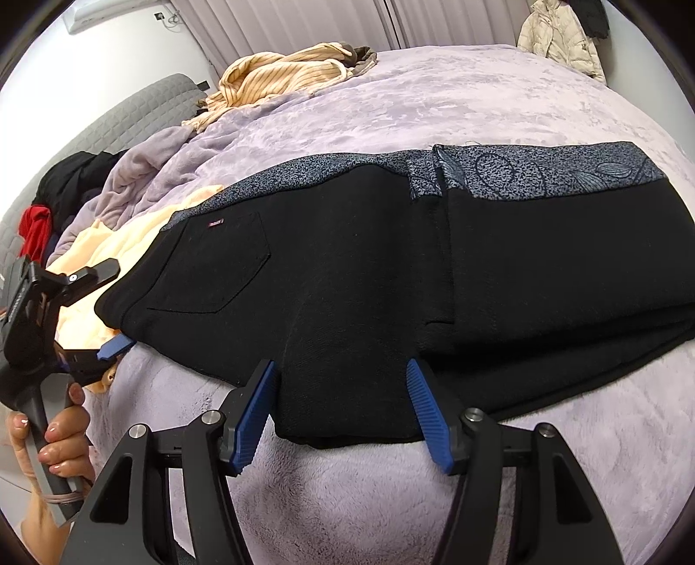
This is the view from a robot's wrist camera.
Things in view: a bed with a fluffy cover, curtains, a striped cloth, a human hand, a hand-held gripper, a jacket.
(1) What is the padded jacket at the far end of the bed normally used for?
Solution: It is normally worn over other clothes to keep a person warm.
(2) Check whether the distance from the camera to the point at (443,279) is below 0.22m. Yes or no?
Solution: Yes
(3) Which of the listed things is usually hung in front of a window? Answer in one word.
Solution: Curtains
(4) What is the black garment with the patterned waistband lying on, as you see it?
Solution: The black garment is lying on the fluffy greyish-purple cover of the bed.
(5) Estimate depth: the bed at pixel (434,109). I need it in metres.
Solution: Around 0.282m
